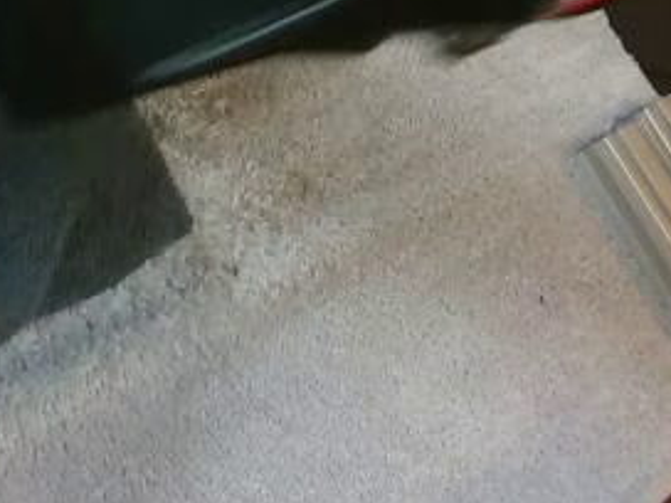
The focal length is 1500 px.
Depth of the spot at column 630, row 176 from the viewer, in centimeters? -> 61 cm
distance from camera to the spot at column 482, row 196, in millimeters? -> 560 mm
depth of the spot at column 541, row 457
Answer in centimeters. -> 52 cm
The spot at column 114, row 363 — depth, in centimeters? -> 42 cm
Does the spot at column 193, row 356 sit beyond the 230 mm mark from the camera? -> yes
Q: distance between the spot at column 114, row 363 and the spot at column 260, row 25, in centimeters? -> 20 cm
